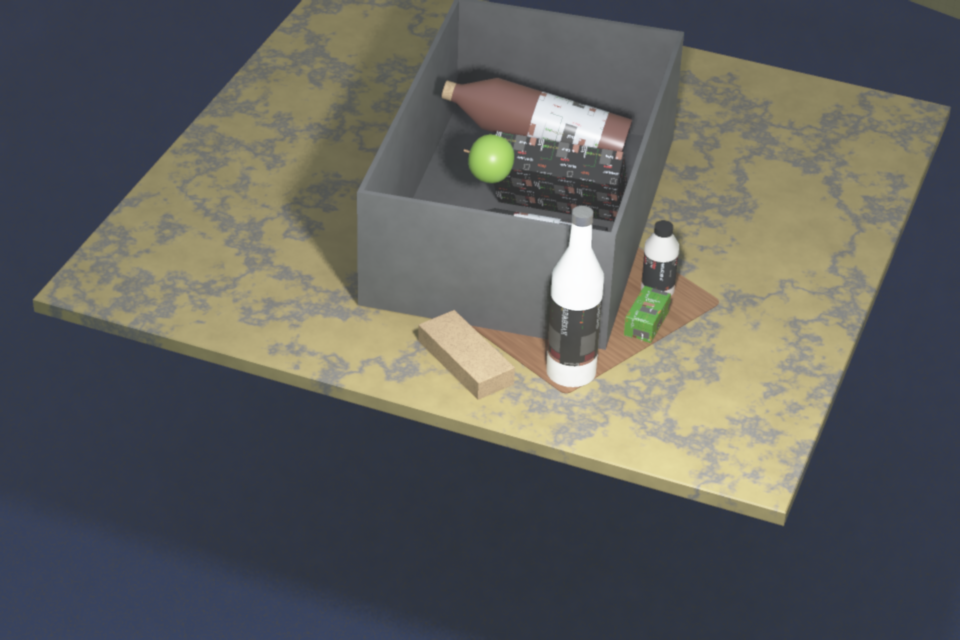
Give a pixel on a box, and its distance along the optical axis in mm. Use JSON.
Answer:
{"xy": [647, 314], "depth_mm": 3375}

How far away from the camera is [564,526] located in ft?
13.948

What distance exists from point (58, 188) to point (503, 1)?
1.379 m

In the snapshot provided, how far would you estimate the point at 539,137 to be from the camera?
11.643 feet

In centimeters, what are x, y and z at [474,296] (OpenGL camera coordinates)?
(-0.9, 3.6, -336.4)

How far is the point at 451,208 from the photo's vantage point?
10.726ft

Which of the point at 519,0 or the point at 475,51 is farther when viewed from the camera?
the point at 519,0

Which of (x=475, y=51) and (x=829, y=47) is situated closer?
(x=475, y=51)

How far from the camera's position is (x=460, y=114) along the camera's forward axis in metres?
3.856

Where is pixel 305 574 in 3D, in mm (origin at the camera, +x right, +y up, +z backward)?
(-332, -484, -4131)

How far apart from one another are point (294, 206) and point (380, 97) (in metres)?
0.362

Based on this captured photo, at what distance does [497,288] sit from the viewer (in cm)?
334.3

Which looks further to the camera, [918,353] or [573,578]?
[918,353]

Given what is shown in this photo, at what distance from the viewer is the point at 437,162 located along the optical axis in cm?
373.9

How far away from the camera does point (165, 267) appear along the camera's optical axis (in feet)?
11.475

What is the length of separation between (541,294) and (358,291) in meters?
0.298

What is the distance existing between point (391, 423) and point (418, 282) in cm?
113.3

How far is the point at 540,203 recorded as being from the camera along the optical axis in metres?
3.616
